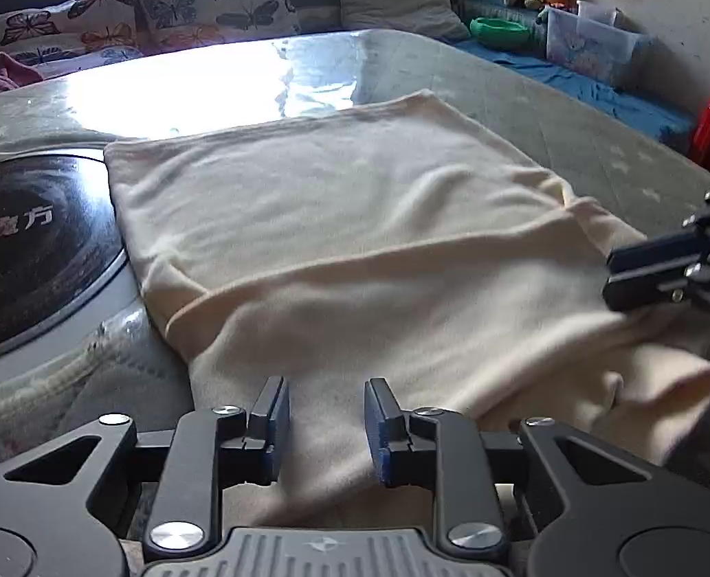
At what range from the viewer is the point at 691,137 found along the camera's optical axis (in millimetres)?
1463

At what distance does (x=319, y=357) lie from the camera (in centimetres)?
18.1

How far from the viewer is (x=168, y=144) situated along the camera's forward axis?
328 millimetres

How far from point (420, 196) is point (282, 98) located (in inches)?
8.34

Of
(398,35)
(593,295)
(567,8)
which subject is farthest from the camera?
(567,8)

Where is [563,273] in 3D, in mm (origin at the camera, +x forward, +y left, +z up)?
(236, -103, 6)

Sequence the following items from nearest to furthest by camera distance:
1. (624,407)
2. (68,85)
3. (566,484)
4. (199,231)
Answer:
(566,484)
(624,407)
(199,231)
(68,85)

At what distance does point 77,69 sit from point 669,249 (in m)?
1.578

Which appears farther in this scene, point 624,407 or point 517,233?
point 517,233

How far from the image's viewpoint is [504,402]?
0.559 feet

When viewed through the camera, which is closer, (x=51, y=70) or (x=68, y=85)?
(x=68, y=85)

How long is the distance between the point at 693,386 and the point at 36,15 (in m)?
1.864

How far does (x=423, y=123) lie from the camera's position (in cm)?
39.2

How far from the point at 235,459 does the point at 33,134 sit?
0.401 meters

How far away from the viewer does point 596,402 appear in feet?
0.569

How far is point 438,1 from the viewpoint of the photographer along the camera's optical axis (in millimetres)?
2075

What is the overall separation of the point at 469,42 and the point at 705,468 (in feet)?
7.167

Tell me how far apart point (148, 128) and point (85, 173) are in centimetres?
8.1

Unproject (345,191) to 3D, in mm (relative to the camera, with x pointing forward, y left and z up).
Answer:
(299, 6, 58)

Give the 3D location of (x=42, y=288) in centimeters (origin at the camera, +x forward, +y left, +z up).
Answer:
(22.2, 15.7, -0.2)

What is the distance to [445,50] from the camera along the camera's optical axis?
634 mm

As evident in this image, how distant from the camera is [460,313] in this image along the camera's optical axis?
0.680 feet

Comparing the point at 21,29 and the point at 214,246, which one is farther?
the point at 21,29
